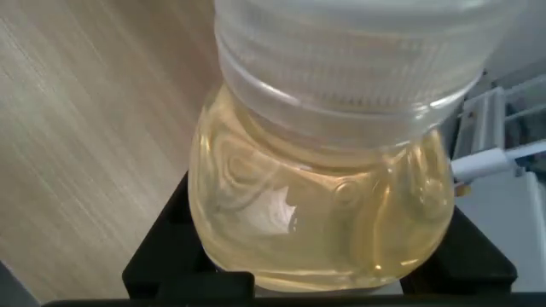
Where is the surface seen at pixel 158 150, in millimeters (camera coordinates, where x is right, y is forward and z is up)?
(-156, 386, 3)

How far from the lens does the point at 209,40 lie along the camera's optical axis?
524 millimetres

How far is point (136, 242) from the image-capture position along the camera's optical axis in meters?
0.331

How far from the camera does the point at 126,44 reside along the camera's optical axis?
0.417m

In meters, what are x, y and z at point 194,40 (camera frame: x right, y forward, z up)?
(-0.137, 0.503, 0.203)

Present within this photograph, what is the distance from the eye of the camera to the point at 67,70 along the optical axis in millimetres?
355

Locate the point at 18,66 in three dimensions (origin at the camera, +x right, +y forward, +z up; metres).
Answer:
(-0.295, 0.324, 0.101)

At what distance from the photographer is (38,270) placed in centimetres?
27.3

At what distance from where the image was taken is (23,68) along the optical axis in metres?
0.326

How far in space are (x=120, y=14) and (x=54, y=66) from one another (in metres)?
0.140

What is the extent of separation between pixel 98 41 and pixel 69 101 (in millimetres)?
107

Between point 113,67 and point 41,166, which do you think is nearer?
point 41,166

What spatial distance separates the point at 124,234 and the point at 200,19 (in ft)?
1.340

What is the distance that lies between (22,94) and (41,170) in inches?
3.71

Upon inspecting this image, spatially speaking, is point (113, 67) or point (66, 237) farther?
point (113, 67)

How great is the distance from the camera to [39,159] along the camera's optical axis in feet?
0.995

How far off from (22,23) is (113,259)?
311 mm

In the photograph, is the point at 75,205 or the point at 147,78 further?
the point at 147,78

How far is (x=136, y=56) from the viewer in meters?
0.419

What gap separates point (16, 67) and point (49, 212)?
0.578ft

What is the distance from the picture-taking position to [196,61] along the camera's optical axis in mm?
486
